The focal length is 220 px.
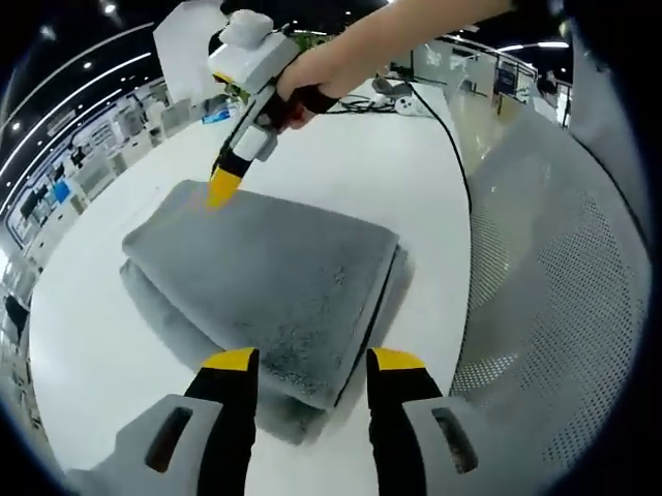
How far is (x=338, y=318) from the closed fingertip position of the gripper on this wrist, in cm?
2.8

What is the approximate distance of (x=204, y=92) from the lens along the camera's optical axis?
80.68 inches

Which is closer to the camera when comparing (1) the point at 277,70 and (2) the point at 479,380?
(2) the point at 479,380

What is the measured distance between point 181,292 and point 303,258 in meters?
0.121

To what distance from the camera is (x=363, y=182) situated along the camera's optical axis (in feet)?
0.964

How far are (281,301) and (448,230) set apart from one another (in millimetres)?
196

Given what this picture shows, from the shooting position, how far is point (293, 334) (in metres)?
0.144

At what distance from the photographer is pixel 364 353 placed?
0.152m

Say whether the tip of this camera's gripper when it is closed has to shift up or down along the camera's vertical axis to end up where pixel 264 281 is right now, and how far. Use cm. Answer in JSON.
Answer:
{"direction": "up", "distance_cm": 2.5}

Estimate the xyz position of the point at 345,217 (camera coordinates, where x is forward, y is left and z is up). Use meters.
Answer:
(0.214, -0.023, 0.033)

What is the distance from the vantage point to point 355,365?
0.146 m

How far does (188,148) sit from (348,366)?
28.71 inches

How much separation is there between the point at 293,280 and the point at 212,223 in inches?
5.21

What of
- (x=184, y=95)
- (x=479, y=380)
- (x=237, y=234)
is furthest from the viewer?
(x=184, y=95)

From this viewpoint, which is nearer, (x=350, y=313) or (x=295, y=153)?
(x=350, y=313)

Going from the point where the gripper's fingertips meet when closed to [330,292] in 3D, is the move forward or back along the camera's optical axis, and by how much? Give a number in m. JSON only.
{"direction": "forward", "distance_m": 0.039}

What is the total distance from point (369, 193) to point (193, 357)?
271 mm

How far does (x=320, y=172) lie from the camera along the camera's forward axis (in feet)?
1.060

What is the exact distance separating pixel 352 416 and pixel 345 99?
874mm

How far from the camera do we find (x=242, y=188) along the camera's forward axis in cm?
31.7

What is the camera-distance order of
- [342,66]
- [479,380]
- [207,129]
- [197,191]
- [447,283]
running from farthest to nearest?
[207,129]
[197,191]
[447,283]
[342,66]
[479,380]

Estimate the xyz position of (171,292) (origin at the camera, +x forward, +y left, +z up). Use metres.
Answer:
(0.174, 0.147, -0.041)

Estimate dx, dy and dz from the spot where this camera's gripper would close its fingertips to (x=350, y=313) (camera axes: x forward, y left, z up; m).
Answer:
(0.026, -0.022, 0.006)

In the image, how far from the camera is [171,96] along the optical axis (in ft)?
7.459

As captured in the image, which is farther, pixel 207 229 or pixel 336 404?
pixel 207 229

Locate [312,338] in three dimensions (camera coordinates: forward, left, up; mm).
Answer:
(140, 7, -59)

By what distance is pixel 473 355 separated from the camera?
0.131m
